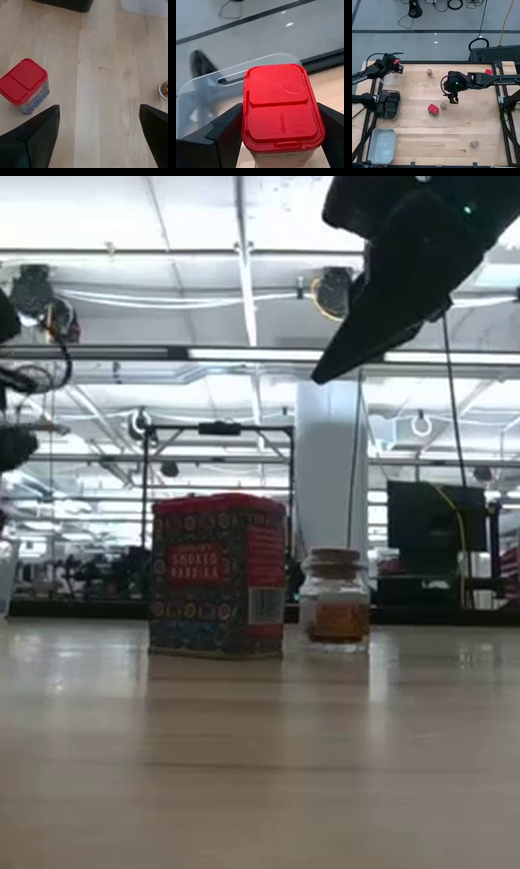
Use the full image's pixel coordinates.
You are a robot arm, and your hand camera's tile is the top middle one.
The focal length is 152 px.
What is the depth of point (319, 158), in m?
0.186
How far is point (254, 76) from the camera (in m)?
0.107
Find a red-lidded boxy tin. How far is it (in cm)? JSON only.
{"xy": [281, 107], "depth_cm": 8.9}
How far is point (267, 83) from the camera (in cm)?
10.2
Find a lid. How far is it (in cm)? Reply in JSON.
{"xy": [246, 126], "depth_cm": 8.4}
